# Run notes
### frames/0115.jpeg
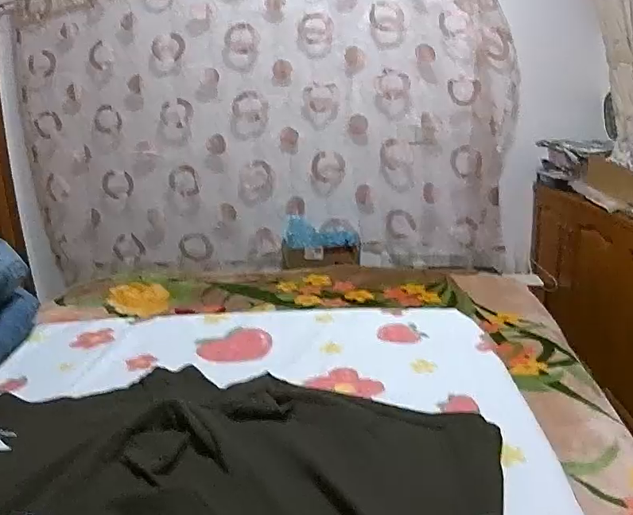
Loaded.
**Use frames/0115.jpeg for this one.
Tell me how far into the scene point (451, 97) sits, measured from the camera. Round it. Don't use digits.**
Seven feet.

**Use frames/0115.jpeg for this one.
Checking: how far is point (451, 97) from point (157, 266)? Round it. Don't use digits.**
Five feet.

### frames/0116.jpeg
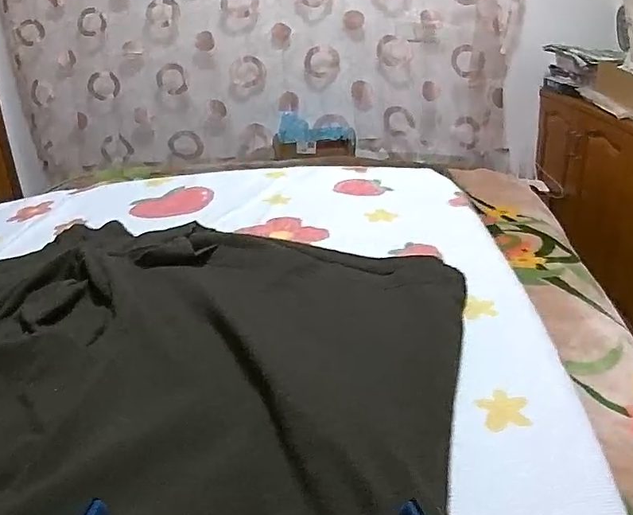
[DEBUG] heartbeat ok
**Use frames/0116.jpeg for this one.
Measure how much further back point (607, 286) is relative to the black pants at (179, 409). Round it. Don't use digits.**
Five feet.

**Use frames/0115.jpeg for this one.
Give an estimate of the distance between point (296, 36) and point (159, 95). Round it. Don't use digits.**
Two feet.

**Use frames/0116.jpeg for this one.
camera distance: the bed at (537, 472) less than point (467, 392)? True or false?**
True.

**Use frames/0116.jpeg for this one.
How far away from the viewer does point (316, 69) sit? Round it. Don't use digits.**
Seven feet.

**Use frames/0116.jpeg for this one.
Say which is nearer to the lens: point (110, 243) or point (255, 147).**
Point (110, 243).

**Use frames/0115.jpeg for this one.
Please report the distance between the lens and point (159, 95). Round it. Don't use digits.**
Seven feet.

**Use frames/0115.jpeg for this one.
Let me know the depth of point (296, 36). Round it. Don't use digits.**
Seven feet.

